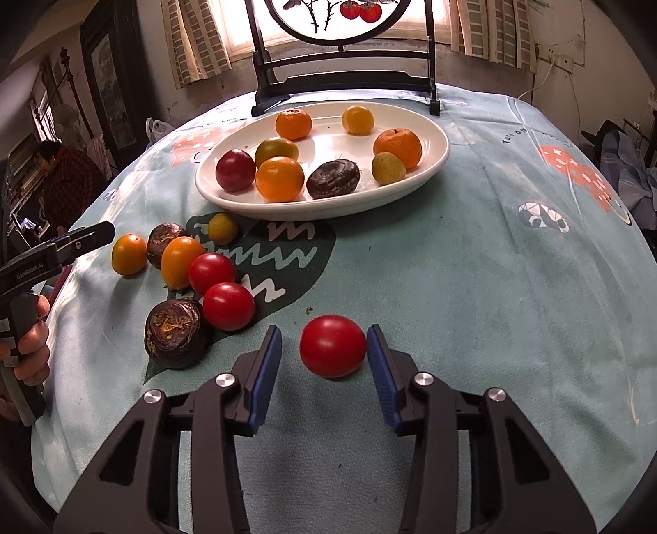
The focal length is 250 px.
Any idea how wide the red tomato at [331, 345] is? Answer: 3 centimeters
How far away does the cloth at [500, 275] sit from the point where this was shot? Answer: 14 centimeters
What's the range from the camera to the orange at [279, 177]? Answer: 18 centimeters
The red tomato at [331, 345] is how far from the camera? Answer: 11 centimeters
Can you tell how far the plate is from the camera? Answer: 28 centimeters
